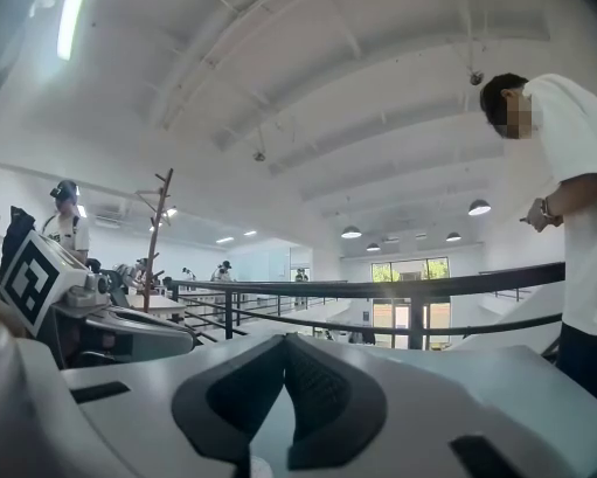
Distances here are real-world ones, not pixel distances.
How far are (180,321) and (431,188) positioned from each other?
6.174 metres

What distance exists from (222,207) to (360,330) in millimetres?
3561

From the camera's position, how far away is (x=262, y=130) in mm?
3003

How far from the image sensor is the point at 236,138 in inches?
115.33

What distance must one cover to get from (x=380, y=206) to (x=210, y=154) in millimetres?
4646

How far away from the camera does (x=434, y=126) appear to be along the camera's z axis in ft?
8.663

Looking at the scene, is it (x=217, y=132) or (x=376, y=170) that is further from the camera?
(x=376, y=170)

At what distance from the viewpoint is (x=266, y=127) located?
2.964m

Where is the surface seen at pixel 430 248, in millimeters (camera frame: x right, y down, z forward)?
(4733, 296, 5515)

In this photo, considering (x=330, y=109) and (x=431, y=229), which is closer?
(x=330, y=109)

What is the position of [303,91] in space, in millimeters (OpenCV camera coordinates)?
(92, -2205, 2213)

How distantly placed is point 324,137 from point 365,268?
199.98 inches

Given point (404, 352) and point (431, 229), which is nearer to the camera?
point (404, 352)

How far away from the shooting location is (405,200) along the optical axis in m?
4.678

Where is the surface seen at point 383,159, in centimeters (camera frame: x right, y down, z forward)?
(198.0, -184.5, 370.9)

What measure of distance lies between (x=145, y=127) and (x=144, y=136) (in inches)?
5.58

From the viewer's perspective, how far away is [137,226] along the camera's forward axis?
15.424ft

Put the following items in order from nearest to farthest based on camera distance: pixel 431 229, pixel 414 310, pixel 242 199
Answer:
pixel 414 310
pixel 242 199
pixel 431 229

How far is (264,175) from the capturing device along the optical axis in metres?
4.139

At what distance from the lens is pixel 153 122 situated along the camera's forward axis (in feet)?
6.584

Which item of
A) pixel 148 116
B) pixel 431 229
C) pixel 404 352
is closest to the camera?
pixel 404 352

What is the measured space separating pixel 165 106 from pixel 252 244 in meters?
4.739

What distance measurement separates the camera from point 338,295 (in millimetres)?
917
